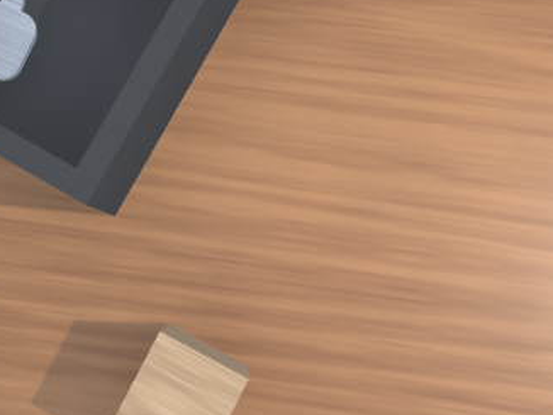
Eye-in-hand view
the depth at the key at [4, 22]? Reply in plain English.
0.258 metres from the camera.

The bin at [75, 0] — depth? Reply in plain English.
It's roughly 0.263 metres from the lens.

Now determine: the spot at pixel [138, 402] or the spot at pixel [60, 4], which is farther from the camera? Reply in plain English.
The spot at pixel [60, 4], I'd say.

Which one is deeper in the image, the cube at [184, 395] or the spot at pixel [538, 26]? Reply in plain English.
The spot at pixel [538, 26].

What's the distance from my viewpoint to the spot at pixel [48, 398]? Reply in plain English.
I'd say 0.256 metres.

